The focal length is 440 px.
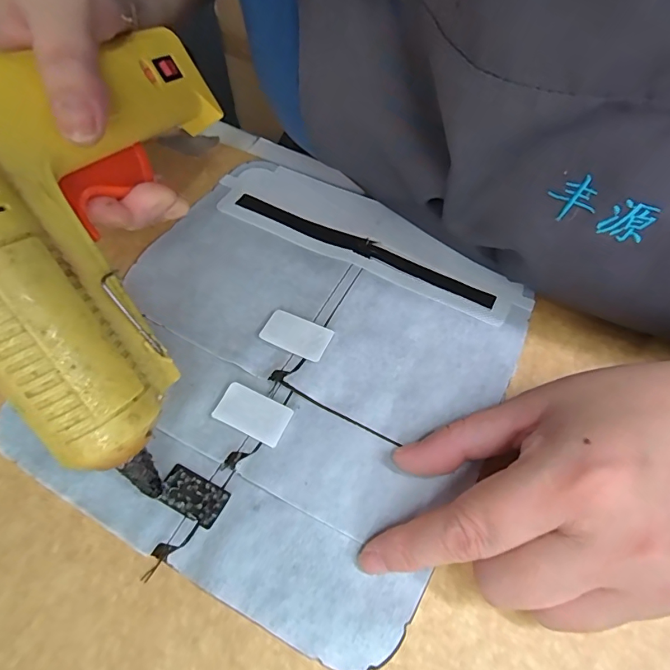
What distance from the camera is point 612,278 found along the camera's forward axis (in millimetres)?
180

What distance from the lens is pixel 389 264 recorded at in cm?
24.5

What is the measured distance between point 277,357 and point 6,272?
10.8cm

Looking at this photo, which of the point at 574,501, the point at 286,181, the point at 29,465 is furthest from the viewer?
the point at 286,181

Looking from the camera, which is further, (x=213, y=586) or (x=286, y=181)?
(x=286, y=181)

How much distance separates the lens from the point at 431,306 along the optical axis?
23.1 cm

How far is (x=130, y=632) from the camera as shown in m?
0.163

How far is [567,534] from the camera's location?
13.3cm

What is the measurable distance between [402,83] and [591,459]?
0.159 meters

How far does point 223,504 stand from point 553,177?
0.603 feet

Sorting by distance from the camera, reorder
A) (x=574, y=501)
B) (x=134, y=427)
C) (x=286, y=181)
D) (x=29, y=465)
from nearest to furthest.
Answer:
(x=574, y=501) → (x=134, y=427) → (x=29, y=465) → (x=286, y=181)

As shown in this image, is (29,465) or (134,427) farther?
(29,465)

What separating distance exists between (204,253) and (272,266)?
0.123 ft

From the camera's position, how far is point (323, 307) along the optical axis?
229 millimetres

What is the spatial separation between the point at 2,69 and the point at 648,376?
25.7cm

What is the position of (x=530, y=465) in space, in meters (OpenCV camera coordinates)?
(0.064, 0.043, 0.141)

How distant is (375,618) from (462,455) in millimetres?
69

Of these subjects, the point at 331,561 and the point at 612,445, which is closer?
the point at 612,445

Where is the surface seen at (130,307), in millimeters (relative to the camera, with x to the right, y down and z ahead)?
(-80, -11, 179)

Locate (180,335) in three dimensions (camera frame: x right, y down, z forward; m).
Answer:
(-0.075, 0.000, 0.221)

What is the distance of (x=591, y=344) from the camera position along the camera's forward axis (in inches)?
8.77

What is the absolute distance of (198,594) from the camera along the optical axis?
6.65 inches

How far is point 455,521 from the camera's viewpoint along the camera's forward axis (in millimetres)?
146
